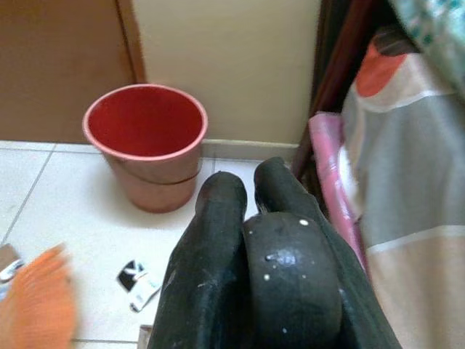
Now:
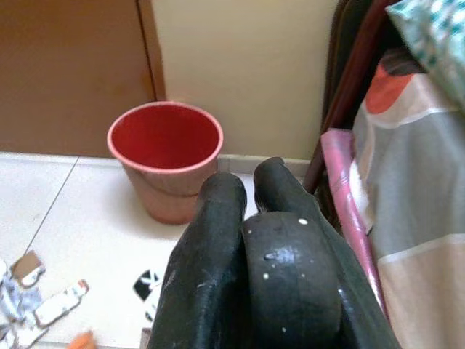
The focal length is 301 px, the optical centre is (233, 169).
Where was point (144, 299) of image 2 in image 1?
[128, 290]
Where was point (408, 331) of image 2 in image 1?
[396, 323]
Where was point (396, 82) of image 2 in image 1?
[388, 63]
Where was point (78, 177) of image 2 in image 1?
[55, 165]
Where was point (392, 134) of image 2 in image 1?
[383, 119]
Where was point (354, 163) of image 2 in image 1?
[343, 148]
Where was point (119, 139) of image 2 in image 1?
[96, 126]
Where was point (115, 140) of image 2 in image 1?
[91, 127]
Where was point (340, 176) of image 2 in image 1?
[328, 162]
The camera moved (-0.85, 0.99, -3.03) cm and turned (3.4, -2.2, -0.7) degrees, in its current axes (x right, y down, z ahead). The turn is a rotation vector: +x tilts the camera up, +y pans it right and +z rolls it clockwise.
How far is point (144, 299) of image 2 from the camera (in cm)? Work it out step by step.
In image 1: (128, 290)
Lens distortion: small
Corrected for the turn = (128, 290) rotated by (-3.4, 2.2, 0.7) degrees = (137, 308)
Shift in y = 308 - 299 = 9 px, too small to triangulate
Estimated depth: about 76.1 cm
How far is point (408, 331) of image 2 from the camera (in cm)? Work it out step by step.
In image 1: (396, 323)
Lens distortion: small
Corrected for the turn = (396, 323) rotated by (-3.4, 2.2, 0.7) degrees = (415, 352)
Shift in y = 352 - 331 = 21 px
Pixels from centre = 352 - 169 = 183 px
Depth = (focal length * move down - pixels from centre * move ahead) / shift = (301 * 0.99 - 183 * (-3.03)) / 21 = (297.99 - (-554.49)) / 21 = 852.48 / 21 = 40.6 cm
